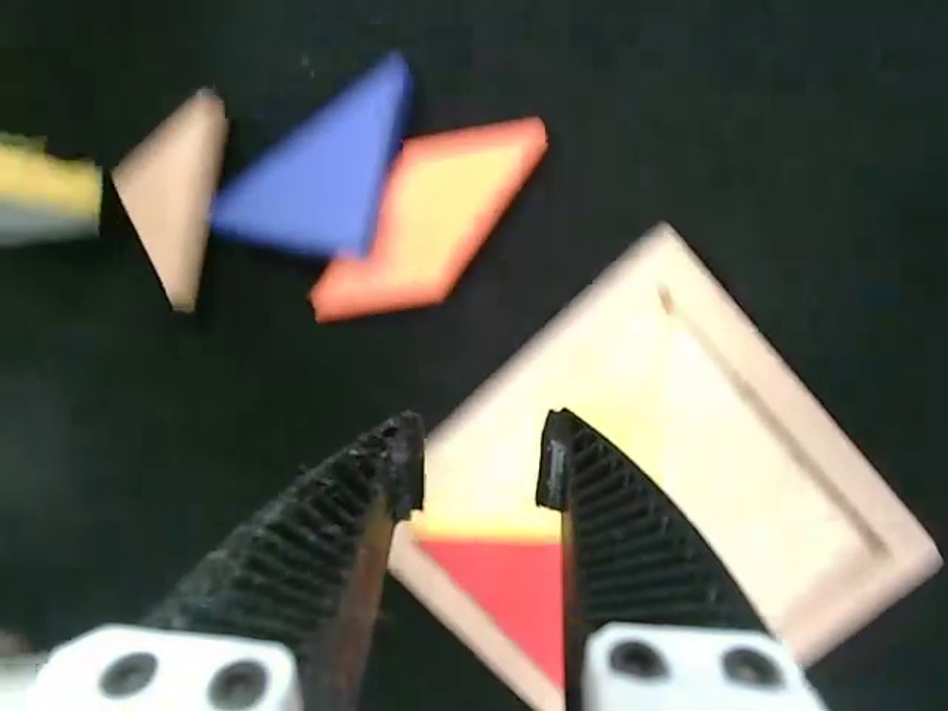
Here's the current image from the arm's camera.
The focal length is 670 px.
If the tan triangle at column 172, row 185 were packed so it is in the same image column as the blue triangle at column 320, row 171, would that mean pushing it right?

yes

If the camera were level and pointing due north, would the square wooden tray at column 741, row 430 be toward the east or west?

east

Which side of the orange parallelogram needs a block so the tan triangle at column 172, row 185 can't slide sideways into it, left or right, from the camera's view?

left

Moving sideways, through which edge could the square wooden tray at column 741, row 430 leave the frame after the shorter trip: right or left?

right

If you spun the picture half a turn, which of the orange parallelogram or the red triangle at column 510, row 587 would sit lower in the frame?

the orange parallelogram

